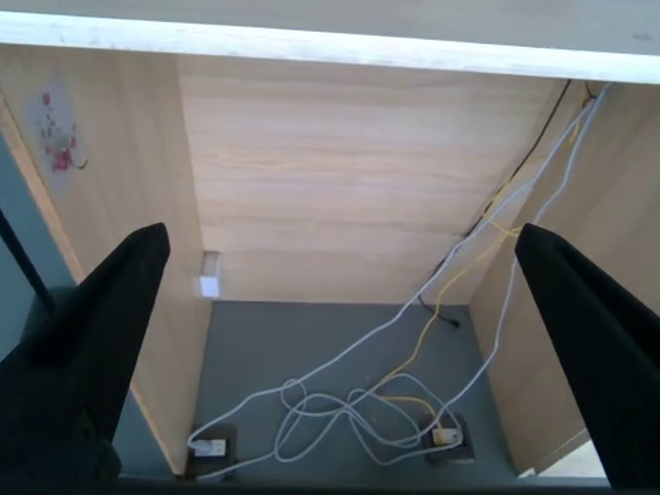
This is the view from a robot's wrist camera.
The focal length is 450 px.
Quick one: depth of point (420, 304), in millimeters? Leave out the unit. 1309
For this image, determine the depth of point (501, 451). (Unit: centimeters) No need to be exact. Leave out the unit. 109
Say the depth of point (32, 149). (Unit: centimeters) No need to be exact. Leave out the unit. 35
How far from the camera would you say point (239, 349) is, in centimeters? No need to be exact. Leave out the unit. 118
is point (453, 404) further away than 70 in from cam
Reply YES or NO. NO
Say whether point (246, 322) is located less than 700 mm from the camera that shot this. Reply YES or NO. NO
